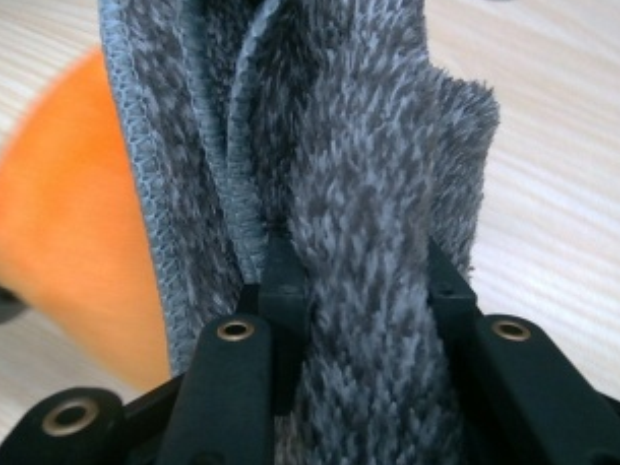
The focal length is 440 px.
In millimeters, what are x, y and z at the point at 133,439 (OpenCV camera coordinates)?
(-25, 29, 63)

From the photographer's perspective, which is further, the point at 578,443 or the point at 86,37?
the point at 86,37

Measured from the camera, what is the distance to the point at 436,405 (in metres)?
0.069

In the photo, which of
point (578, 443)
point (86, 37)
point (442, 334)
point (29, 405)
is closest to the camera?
point (578, 443)

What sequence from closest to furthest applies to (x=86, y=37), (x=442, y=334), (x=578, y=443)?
(x=578, y=443) → (x=442, y=334) → (x=86, y=37)

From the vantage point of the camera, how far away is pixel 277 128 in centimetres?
9.0

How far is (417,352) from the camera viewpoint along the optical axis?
0.070 meters

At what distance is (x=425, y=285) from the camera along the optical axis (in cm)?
7.5

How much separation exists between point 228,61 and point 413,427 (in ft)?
0.254

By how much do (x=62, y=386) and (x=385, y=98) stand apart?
0.596ft

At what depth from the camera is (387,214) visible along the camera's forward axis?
74 millimetres

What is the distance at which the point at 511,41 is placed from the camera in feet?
0.910

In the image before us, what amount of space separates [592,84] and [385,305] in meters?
0.272

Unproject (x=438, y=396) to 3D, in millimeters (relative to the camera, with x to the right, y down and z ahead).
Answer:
(20, 26, 69)

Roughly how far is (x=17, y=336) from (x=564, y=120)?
11.91 inches

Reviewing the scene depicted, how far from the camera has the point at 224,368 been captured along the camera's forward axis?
62mm

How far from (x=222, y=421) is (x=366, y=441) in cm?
2.6

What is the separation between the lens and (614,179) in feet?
0.786

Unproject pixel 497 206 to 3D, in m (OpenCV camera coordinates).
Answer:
(0.097, -0.014, 0.229)

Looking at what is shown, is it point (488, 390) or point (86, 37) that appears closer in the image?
point (488, 390)

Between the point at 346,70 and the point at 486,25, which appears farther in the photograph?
the point at 486,25

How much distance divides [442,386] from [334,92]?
54 mm

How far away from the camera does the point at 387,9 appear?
0.079 meters
